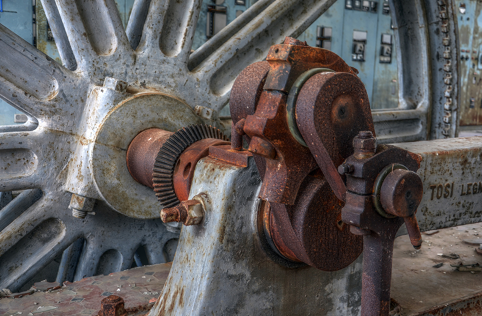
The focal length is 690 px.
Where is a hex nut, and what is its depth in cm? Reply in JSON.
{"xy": [185, 212], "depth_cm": 237.0}
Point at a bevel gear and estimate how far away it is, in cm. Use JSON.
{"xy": [172, 158], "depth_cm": 284.9}
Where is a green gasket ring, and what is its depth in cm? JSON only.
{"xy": [294, 99], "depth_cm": 204.7}
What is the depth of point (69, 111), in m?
3.472
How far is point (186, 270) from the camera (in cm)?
246.8
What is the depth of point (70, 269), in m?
3.860
